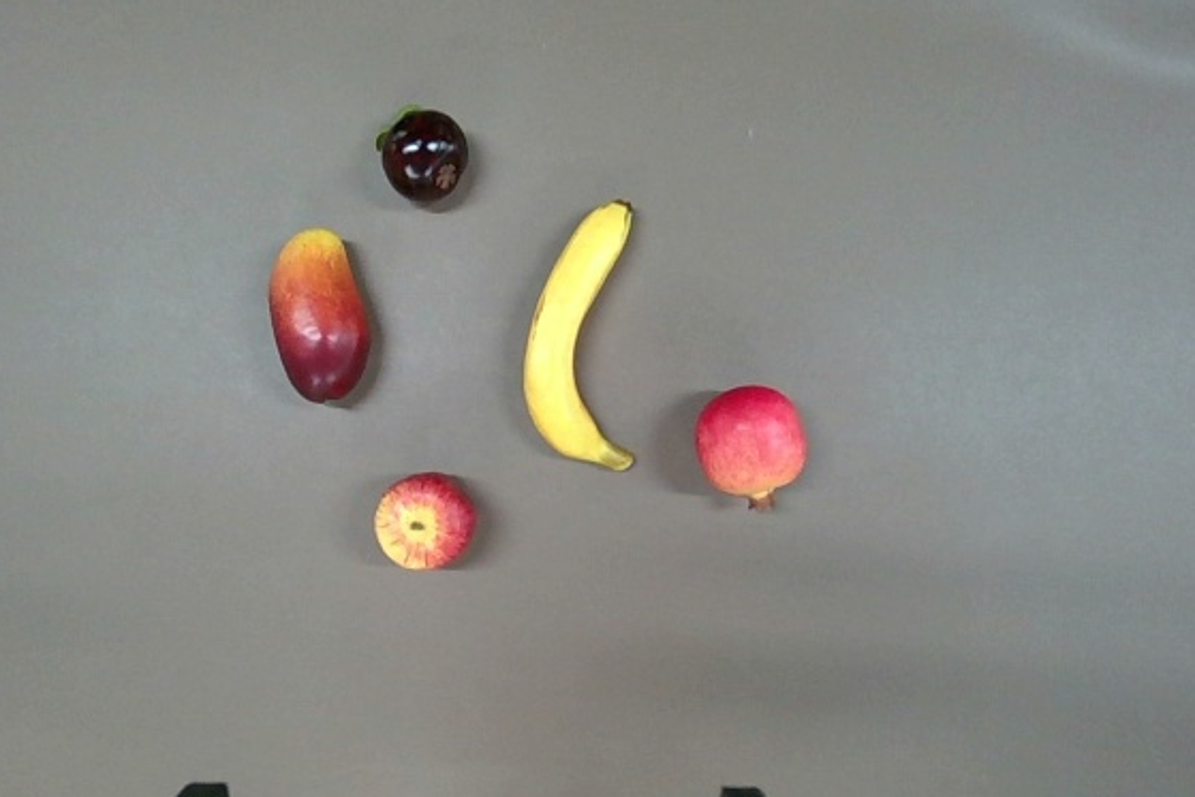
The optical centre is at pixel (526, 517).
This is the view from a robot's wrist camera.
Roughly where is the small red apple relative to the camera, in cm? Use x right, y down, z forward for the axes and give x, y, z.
-7.1, 0.3, 57.9
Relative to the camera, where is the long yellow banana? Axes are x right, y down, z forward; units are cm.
3.2, -12.9, 59.2
